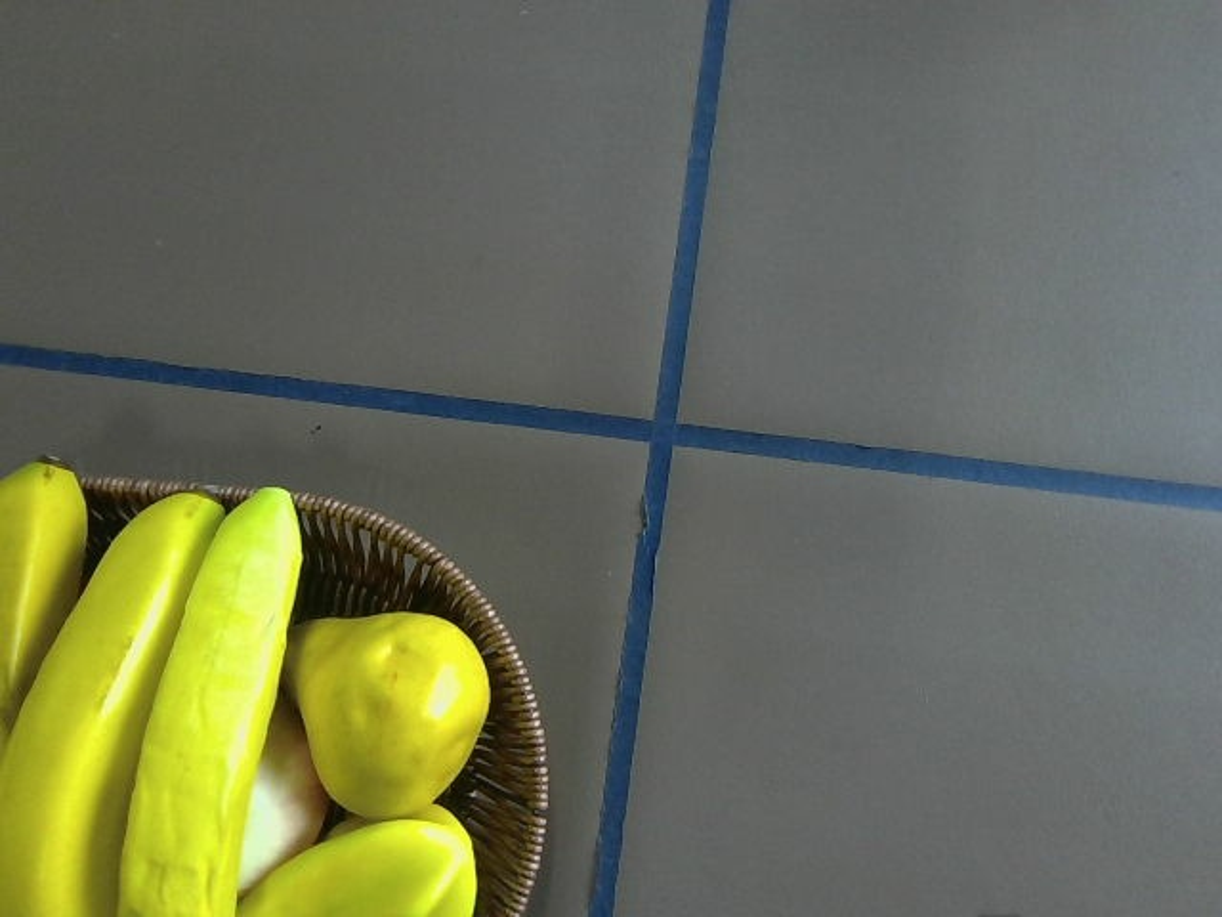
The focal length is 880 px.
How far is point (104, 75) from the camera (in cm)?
43.7
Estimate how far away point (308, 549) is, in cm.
38.0
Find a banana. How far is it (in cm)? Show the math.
Pixel: (73, 744)
Edge pixels: (34, 684), (148, 715)
Apparent size = sqrt((148 - 34)^2 + (715 - 684)^2) = 118 px
Physical size: about 4.1 cm
Distance = focal length * physical size / apparent size = 880 * 4.1 / 118 = 30.6 cm
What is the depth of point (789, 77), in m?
0.41
